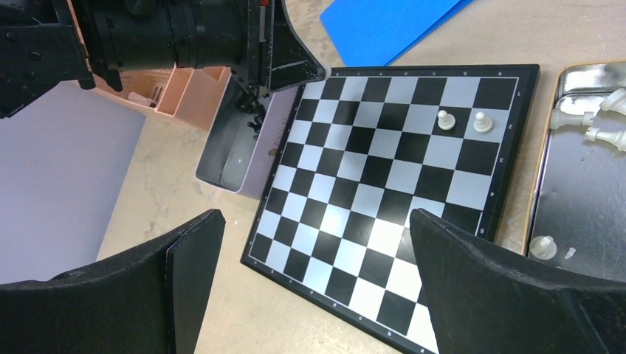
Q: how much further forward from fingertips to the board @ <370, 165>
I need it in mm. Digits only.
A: 152
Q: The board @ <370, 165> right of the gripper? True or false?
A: true
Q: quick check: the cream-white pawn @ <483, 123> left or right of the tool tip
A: right
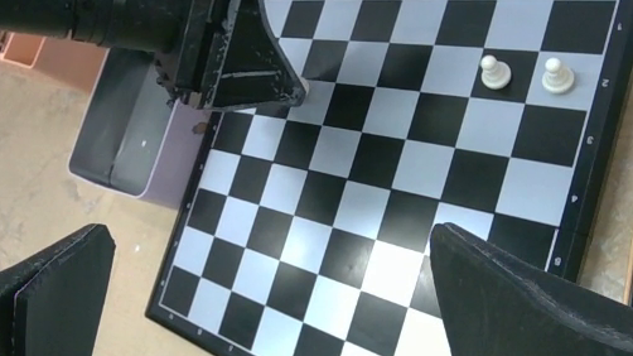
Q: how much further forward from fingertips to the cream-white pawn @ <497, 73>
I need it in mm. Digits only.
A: 156
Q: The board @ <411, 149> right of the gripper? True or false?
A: true
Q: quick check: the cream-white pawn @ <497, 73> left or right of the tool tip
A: right
